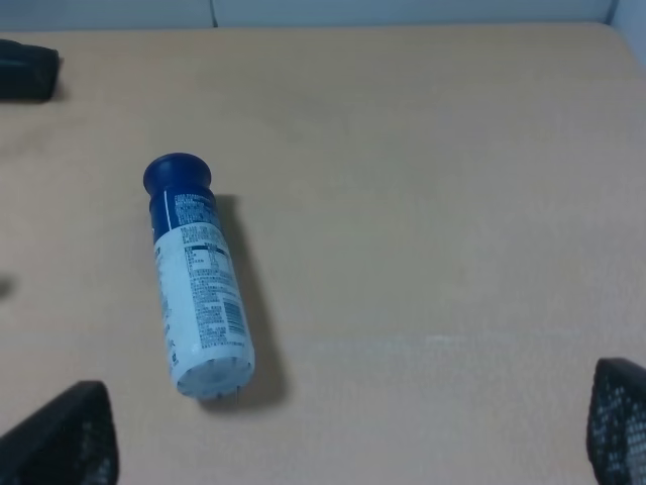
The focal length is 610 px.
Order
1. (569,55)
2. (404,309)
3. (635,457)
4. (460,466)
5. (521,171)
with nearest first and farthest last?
(635,457) → (460,466) → (404,309) → (521,171) → (569,55)

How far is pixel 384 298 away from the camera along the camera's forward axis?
0.414m

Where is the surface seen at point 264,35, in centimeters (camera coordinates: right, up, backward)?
(-5.8, 22.1, -64.2)

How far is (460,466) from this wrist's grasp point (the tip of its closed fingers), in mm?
249

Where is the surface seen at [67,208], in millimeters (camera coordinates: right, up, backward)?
(-195, 29, -472)

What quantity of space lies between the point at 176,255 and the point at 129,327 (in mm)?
62

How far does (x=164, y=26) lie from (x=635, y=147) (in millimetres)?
473

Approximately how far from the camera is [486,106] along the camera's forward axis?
0.555m

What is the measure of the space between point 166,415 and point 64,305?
0.114 meters

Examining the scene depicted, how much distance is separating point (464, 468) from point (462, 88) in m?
0.362

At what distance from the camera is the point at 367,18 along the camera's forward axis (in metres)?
0.648

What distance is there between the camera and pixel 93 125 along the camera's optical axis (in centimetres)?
53.8

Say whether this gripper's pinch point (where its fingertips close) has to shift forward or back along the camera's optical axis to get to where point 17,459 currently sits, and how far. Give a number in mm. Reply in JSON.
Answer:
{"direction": "back", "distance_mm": 31}

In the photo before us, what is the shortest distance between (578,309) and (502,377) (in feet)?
0.257

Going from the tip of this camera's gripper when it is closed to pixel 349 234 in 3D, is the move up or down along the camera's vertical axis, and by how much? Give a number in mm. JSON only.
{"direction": "up", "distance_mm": 39}

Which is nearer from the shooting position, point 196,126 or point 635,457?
point 635,457

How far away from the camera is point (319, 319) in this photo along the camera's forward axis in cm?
40.4

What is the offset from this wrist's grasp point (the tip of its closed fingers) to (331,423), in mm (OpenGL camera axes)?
(2, -73, -237)

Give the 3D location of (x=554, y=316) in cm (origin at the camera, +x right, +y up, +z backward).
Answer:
(15.4, -4.6, -40.3)

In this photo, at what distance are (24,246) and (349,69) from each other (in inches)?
13.19

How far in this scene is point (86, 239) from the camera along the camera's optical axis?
452mm

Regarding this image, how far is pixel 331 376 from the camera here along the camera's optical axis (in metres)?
0.377

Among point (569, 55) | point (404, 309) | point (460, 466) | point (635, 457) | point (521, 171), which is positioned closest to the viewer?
point (635, 457)

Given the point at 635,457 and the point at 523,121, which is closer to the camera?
the point at 635,457

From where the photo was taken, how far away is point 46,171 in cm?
49.8

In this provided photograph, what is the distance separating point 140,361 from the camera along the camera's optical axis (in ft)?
1.265

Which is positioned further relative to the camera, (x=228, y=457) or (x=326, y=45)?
(x=326, y=45)
